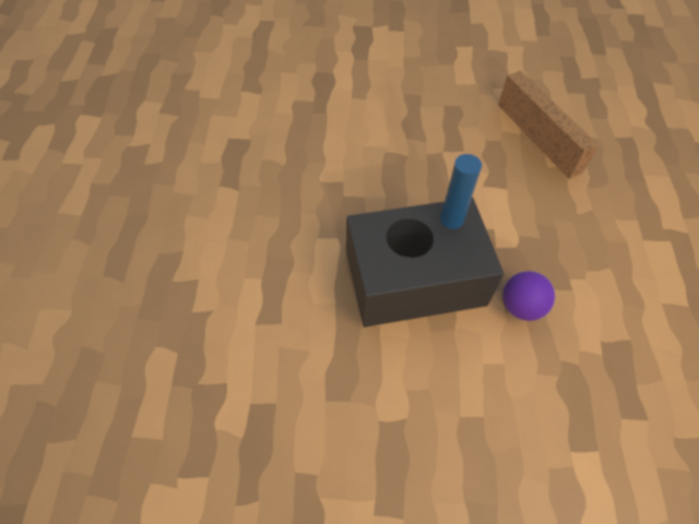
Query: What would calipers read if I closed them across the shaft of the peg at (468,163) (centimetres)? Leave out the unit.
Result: 1.9
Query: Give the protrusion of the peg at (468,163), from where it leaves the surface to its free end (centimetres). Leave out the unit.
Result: 6.4
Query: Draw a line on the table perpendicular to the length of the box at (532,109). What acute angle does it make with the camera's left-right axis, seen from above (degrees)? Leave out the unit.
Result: 29
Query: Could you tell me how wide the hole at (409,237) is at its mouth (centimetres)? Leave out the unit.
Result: 3.7
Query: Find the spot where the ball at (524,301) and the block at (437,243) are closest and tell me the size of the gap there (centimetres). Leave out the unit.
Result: 0.8
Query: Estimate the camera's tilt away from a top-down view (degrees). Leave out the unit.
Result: 32
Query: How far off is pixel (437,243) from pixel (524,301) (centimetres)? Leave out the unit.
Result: 8.0
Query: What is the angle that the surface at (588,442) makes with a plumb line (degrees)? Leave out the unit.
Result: 90
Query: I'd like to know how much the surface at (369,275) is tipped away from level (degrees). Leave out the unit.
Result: 0
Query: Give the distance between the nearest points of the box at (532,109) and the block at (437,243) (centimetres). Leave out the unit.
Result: 13.0
